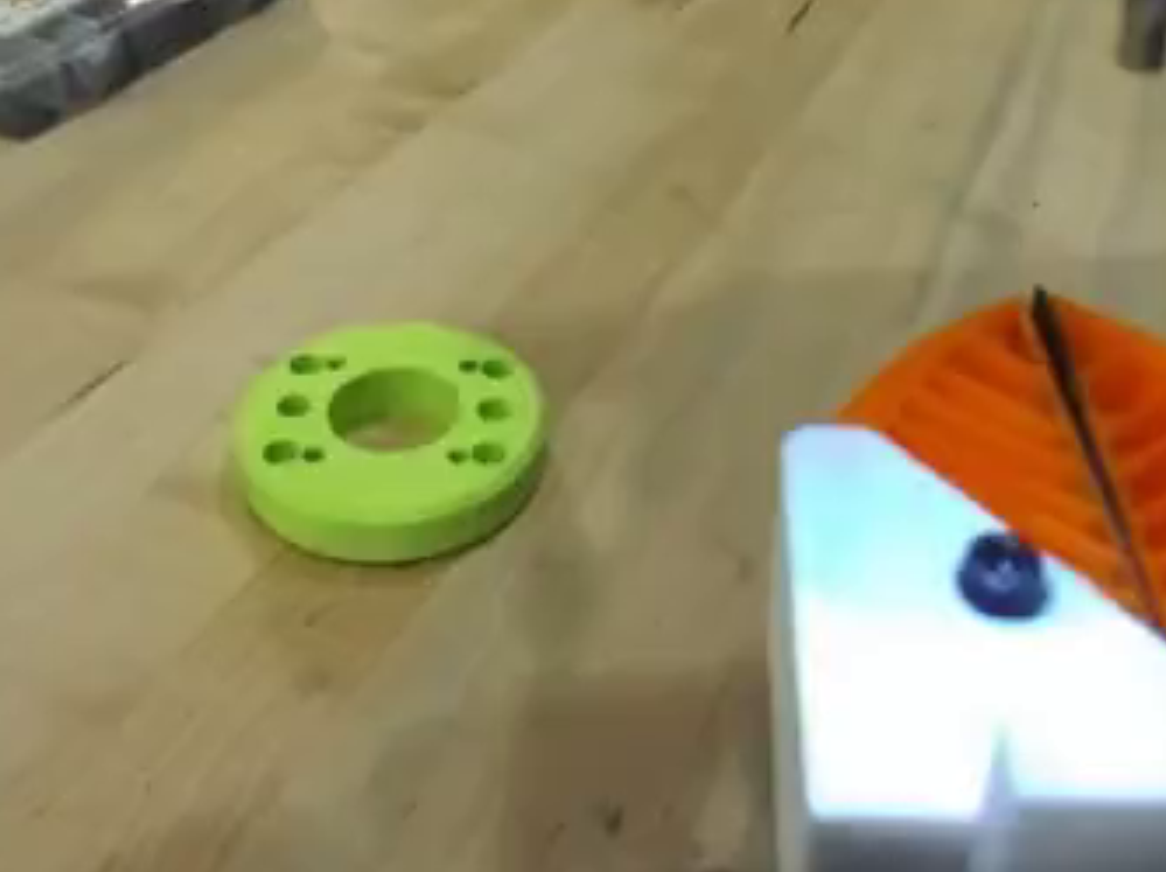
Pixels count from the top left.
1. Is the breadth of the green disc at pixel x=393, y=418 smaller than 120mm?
yes
